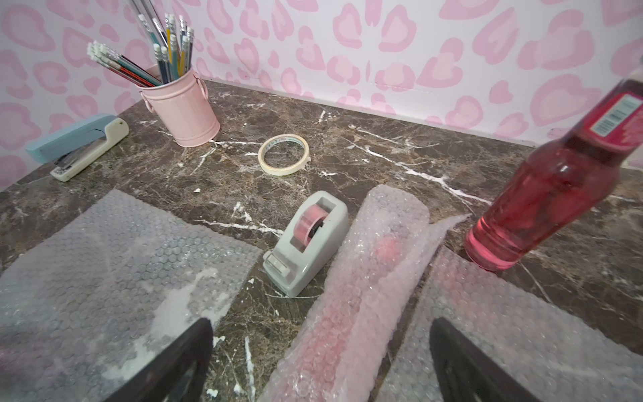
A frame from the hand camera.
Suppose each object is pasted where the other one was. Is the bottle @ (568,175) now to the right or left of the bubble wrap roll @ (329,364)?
left
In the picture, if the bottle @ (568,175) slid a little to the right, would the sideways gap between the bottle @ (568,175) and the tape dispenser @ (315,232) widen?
yes
